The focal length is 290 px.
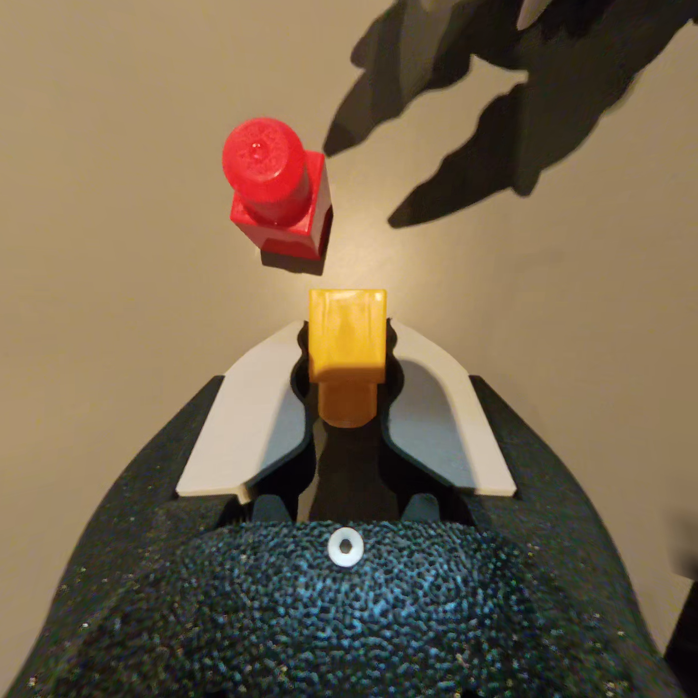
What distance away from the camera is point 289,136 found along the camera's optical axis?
9.2 centimetres

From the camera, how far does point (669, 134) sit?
0.466 feet

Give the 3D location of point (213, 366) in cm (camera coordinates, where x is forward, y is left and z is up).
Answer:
(15.2, 7.0, -0.9)

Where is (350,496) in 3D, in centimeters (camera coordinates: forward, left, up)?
(15.3, -0.1, -7.7)

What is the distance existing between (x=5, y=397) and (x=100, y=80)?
0.559 ft

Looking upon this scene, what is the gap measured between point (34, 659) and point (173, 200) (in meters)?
0.167

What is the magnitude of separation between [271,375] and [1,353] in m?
0.169

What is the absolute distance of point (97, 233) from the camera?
15.1 cm

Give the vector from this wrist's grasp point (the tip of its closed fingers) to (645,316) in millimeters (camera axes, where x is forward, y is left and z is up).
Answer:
(2, -148, 7)

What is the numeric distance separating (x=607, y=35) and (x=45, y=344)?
1.050 feet

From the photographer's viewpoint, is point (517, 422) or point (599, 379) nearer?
point (517, 422)

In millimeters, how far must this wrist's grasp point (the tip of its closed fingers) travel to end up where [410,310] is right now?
34

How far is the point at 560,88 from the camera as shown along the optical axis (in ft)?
0.468

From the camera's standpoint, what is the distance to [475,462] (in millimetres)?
69

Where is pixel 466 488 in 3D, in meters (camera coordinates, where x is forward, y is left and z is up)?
(0.064, -0.025, -0.030)

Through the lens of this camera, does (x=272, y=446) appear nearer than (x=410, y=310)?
Yes

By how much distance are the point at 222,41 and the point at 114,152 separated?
0.077 metres

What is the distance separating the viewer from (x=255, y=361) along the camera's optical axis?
0.327ft

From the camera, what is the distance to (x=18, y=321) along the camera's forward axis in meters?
0.153

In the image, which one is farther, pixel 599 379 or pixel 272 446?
pixel 599 379

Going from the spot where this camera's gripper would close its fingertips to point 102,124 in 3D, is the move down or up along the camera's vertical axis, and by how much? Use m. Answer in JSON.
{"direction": "up", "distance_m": 0.104}

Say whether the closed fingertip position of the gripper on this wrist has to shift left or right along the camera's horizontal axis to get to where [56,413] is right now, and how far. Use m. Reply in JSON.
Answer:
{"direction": "left", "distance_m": 0.154}

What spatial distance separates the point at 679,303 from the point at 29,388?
33.4cm

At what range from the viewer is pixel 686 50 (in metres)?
0.140

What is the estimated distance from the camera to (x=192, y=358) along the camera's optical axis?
15.2 cm
